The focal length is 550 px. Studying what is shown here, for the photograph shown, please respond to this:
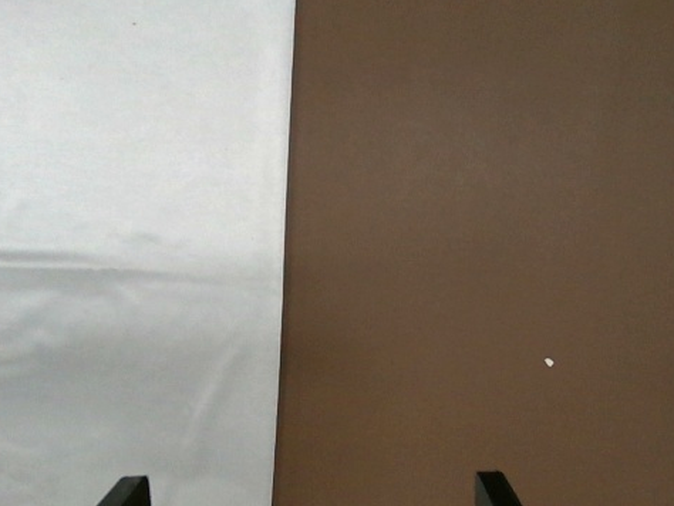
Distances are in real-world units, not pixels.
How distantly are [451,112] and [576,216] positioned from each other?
0.171 metres

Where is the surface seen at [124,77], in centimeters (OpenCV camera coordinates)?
(-21.2, -17.5, 56.2)

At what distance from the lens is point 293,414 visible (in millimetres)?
595

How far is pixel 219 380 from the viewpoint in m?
0.590

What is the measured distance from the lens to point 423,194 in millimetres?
572

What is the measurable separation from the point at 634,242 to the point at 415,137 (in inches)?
10.17

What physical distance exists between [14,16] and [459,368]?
22.70 inches

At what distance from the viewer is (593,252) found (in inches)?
22.65

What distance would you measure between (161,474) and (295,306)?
0.791ft

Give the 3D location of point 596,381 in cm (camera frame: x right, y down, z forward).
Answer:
(28.5, 14.1, 58.9)

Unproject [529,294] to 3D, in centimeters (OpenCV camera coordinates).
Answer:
(20.6, 4.5, 58.0)

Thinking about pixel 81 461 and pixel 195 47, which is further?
pixel 81 461

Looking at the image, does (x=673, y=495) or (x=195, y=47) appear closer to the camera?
(x=195, y=47)

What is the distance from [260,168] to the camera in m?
0.569

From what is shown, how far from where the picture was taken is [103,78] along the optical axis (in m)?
0.563

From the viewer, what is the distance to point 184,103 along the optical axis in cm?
56.4

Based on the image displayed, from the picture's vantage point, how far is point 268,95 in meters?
0.563

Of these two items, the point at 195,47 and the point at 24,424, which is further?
the point at 24,424

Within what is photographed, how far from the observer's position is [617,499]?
601mm

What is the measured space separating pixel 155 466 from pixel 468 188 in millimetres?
454

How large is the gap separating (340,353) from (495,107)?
0.991 ft
